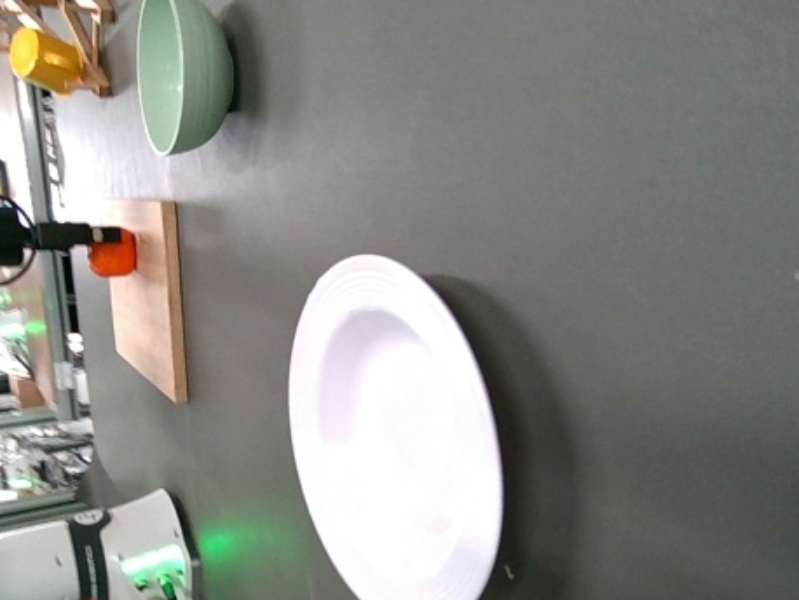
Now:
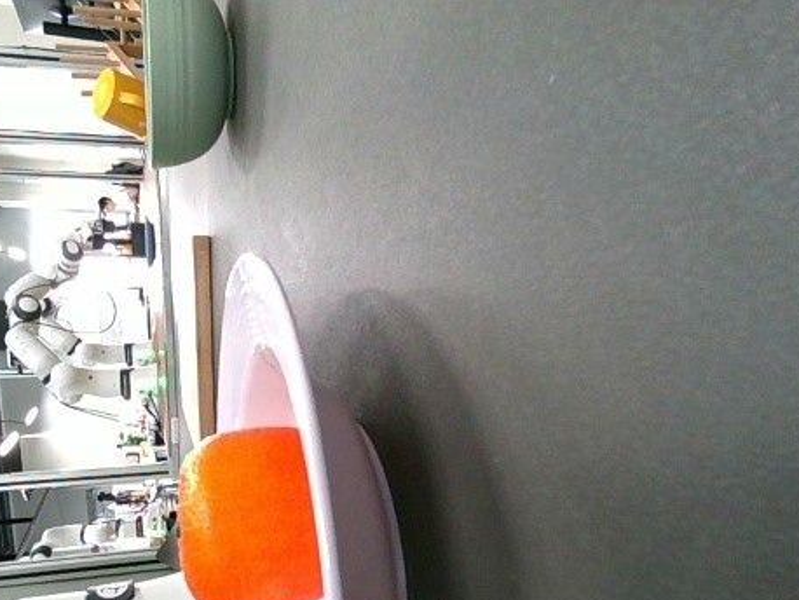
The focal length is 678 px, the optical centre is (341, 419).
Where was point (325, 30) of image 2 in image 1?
[386, 106]
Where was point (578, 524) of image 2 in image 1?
[592, 382]
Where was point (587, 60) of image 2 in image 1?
[598, 201]
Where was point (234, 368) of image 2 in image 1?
[319, 320]
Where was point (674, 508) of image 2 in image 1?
[635, 370]
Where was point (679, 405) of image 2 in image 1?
[637, 334]
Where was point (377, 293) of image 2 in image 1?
[447, 277]
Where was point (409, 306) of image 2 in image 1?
[477, 287]
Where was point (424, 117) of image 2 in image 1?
[491, 192]
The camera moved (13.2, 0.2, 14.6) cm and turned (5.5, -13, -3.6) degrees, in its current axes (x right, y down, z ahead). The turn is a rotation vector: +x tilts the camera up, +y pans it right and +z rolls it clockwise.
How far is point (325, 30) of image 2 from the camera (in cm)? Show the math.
Same point in image 1: (386, 106)
Lens distortion: small
Without the rotation = (386, 106) rotated by (-5.5, 13, 3.6) degrees = (559, 178)
Parallax in x = 559 - 325 = 234 px
Pixels from centre = 559 - 341 = 218 px
Depth = (focal length * move right - pixels from centre * move ahead) / parallax = (678 * 13.2 - 218 * 14.6) / 234 = (8949.6 - 3182.8) / 234 = 5766.8 / 234 = 24.6 cm
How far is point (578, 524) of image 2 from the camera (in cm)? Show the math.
Same point in image 1: (592, 382)
Lens distortion: small
Without the rotation = (592, 382) rotated by (-5.5, 13, 3.6) degrees = (787, 470)
Parallax in x = 787 - 578 = 209 px
Pixels from centre = 787 - 341 = 446 px
Depth = (focal length * move right - pixels from centre * move ahead) / parallax = (678 * 13.2 - 446 * 14.6) / 209 = (8949.6 - 6511.6) / 209 = 2438 / 209 = 11.7 cm
